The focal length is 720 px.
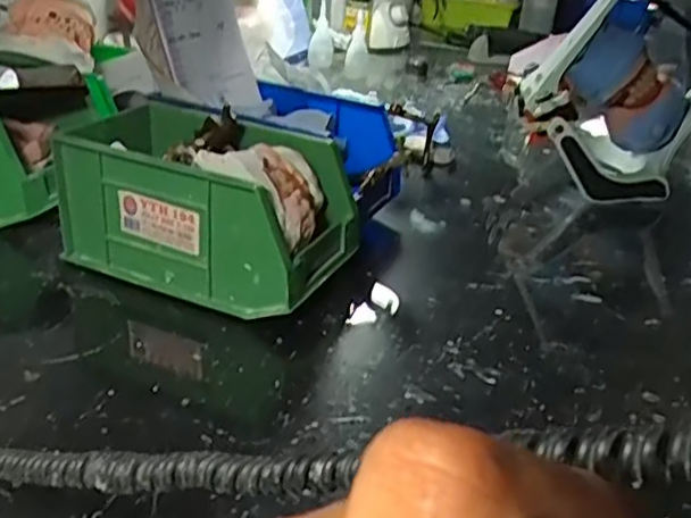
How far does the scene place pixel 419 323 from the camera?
0.441 meters

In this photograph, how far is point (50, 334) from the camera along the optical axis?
1.295ft

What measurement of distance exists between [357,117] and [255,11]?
30.1 cm

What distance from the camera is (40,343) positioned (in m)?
0.390

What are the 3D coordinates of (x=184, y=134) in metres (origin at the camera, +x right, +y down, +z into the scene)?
(-0.111, -0.086, 0.499)

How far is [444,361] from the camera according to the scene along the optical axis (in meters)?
0.405

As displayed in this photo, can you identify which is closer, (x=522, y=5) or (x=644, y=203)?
(x=644, y=203)

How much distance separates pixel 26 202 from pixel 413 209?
0.288 meters

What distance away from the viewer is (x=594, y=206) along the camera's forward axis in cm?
62.1

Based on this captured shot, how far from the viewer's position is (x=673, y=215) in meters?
0.638

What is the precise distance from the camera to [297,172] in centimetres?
44.4

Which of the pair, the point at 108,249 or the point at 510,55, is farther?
the point at 510,55

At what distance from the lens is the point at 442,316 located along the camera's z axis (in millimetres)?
449

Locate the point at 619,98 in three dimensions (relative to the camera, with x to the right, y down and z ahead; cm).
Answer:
(26.4, -15.5, 69.6)

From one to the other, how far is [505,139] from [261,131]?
16.83 inches

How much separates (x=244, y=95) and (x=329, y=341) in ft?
0.815

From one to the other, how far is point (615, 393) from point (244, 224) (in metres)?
0.220

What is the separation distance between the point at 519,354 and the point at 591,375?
0.040 metres

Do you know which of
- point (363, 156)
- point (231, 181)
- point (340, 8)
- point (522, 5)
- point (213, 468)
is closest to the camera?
point (213, 468)

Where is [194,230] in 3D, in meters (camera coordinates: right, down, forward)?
(-0.087, -0.017, 0.419)

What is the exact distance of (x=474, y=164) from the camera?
746 millimetres

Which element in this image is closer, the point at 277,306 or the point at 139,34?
the point at 277,306

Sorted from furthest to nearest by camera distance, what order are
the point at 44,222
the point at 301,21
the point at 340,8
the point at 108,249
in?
the point at 340,8 → the point at 301,21 → the point at 44,222 → the point at 108,249
